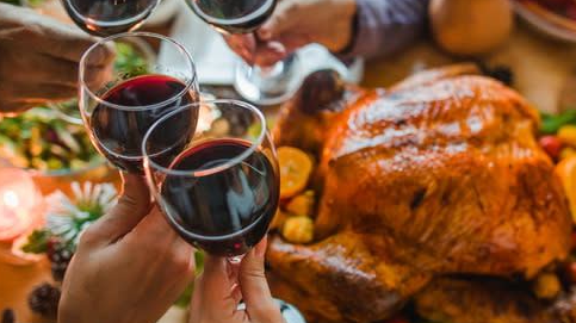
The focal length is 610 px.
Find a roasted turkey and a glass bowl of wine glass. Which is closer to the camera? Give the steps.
Roasted turkey: pixel (425, 205), depth ≈ 57.4 cm
Glass bowl of wine glass: pixel (215, 175), depth ≈ 38.4 cm
Depths: 38.4 < 57.4
Closer to the camera: glass bowl of wine glass
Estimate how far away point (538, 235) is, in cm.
57.3
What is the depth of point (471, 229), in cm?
56.9
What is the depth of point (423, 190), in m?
0.573
